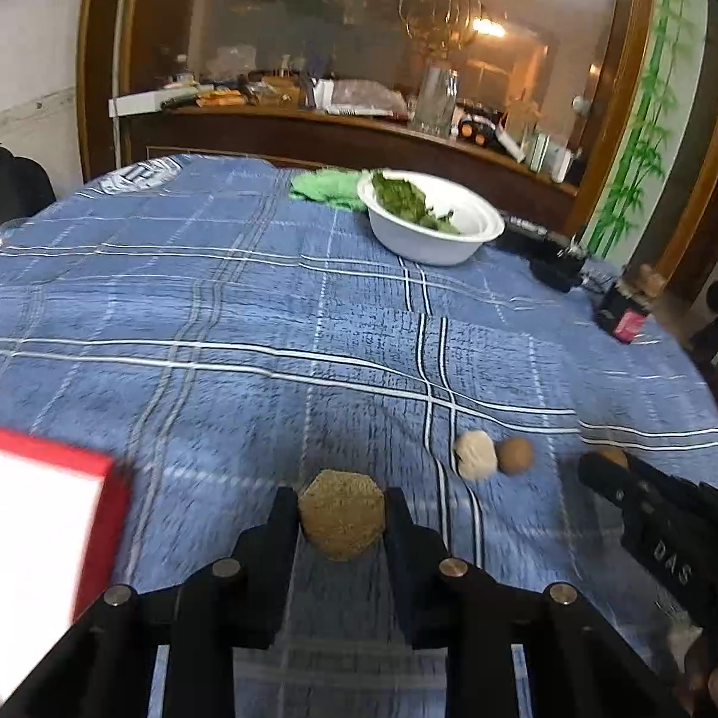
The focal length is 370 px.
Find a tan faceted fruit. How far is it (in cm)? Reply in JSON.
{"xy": [340, 522], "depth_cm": 9.9}
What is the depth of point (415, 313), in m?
0.249
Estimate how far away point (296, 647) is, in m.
0.114
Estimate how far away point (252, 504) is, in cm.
14.9
